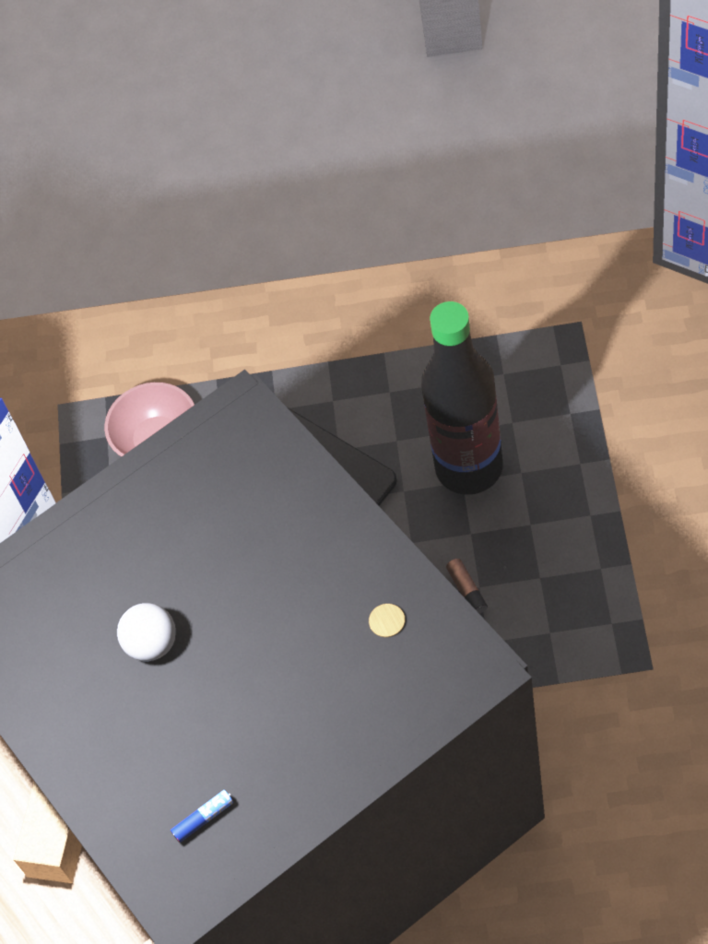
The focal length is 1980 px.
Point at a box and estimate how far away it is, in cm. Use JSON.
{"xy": [46, 842], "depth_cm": 140.5}
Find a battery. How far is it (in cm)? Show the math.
Position in the image: (202, 816)
Opposite edges: (174, 836), (229, 795)
Size in the image = √((229 - 174)² + (836 - 795)²) = 69 px
True size ≈ 4.5 cm
Distance from the camera = focal length × true size / size in the image = 1980 × 4.5 / 69 = 129.1 cm
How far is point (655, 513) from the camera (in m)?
1.692
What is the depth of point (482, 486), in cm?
171.3
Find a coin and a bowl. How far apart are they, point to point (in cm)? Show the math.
Coin: at (386, 620), depth ≈ 136.1 cm
Bowl: at (143, 414), depth ≈ 179.3 cm
Difference in the image plane ≈ 26.3 cm
Depth difference = 179.3 - 136.1 = 43.2 cm
Total distance = √(difference in the image plane² + depth difference²) = √(26.3² + 43.2²) = 50.6 cm
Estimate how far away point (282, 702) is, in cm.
134.2
